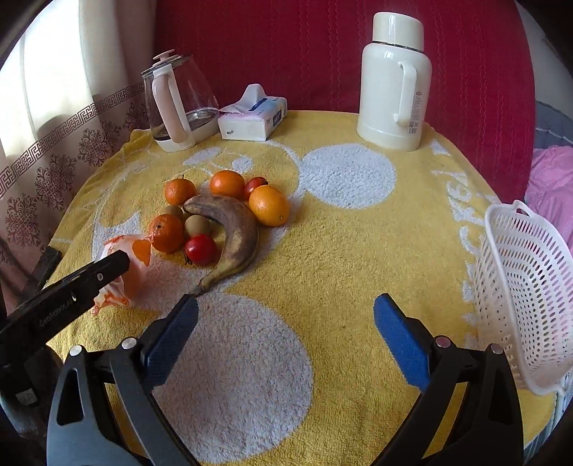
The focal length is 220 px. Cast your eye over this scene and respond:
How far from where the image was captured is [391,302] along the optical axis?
9.6 centimetres

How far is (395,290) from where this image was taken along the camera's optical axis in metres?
0.165

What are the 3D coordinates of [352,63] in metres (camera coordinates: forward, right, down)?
(0.548, 0.232, -0.577)

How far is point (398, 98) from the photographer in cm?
25.3

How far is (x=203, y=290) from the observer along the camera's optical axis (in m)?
0.177

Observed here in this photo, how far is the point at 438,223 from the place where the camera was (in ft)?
0.678

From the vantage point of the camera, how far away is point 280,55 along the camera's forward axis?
579 mm

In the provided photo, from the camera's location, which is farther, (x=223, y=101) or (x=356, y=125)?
(x=223, y=101)

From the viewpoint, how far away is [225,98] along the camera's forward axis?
28.10 inches

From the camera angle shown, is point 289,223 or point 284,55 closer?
point 289,223

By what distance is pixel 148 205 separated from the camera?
0.269 meters

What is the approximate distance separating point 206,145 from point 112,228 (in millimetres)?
224

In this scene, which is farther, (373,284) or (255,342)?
(373,284)

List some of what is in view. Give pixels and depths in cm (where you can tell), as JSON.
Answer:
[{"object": "bag", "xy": [138, 267], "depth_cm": 15.7}, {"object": "white slotted basket", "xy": [519, 287]}]

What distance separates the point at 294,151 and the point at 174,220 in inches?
8.19

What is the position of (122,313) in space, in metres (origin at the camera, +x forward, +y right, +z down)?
(0.164, -0.159, 0.077)

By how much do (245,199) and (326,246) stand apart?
0.357 ft

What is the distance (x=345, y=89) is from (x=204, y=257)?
2.371 ft
